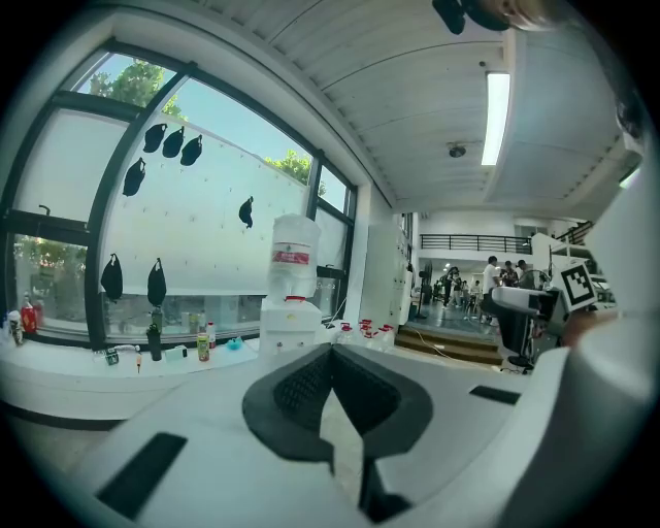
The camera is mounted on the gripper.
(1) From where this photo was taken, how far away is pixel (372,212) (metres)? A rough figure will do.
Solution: 2.4
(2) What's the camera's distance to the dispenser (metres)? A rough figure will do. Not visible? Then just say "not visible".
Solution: 0.7
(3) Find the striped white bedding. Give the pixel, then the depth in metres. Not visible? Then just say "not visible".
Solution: not visible
